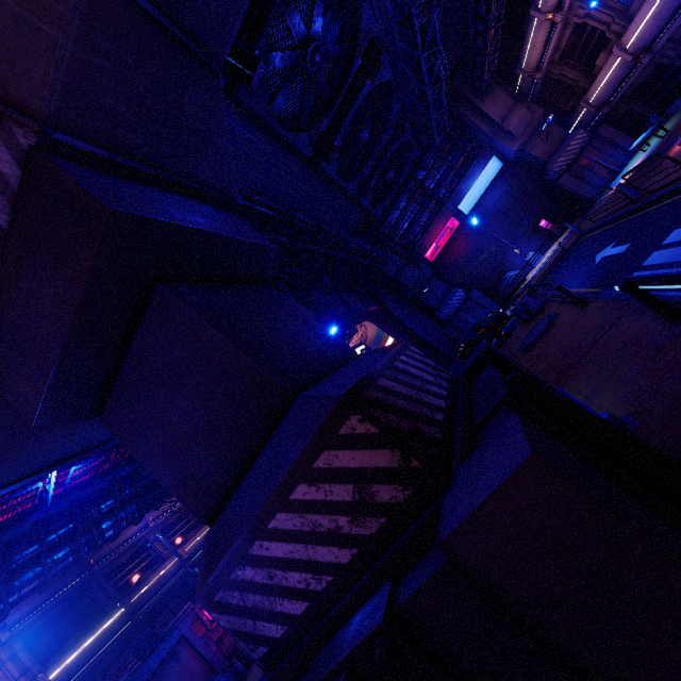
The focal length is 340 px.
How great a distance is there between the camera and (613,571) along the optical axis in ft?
5.20

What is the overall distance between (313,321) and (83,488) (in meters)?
19.1

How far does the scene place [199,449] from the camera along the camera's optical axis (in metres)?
3.59

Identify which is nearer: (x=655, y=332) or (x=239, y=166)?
(x=655, y=332)

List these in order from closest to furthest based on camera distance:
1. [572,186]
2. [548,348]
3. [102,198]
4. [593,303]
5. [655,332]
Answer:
[102,198] < [655,332] < [593,303] < [548,348] < [572,186]

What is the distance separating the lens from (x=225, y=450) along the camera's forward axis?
3.47 meters

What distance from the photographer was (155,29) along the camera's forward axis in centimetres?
344

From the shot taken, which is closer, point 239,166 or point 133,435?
point 133,435

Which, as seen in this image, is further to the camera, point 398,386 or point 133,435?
point 133,435

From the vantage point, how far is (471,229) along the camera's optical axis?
2895cm

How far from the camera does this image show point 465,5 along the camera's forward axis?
18.8 m

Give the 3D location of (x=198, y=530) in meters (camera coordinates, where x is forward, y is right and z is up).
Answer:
(32.00, -13.35, -17.85)

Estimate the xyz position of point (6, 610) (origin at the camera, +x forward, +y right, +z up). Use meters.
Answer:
(14.16, -13.87, -11.21)

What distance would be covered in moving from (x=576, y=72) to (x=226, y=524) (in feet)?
97.8

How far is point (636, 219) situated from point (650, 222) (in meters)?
1.93

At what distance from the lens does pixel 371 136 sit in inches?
717

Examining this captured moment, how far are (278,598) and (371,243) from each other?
2581 cm

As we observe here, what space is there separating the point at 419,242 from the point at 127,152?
91.5 ft

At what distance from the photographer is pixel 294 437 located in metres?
2.84

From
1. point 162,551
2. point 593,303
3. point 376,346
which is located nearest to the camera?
point 593,303

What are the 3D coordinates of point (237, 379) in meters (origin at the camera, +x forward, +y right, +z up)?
(3.29, -0.99, -0.38)

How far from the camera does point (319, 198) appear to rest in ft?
62.4

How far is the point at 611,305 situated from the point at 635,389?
438cm
